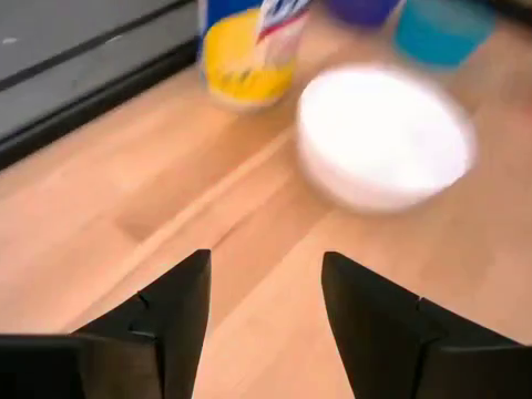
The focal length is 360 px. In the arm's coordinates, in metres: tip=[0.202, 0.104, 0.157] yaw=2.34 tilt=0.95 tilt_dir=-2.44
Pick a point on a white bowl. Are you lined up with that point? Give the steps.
White bowl: pixel (384, 136)
Spot straight below the gripper: (225, 367)
Error right in the picture ≈ 0.152 m
Error up in the picture ≈ 0.208 m
Picture right, in the arm's axes = (cos(yaw), sin(yaw)) = (cos(2.34), sin(2.34)) = (-0.696, 0.718)
Picture up, in the arm's axes = (-sin(yaw), cos(yaw)) = (-0.718, -0.696)
Move = error right * picture right + error up * picture up = 0.152 * (-0.696, 0.718) + 0.208 * (-0.718, -0.696) = (-0.255, -0.036) m
New position = tip + move = (0.202, 0.104) + (-0.255, -0.036) = (-0.053, 0.068) m
Length of the move = sqrt((-0.255)^2 + (-0.036)^2) = 0.258 m
Lined up (within 0.02 m)? 0.258 >= 0.02, so no
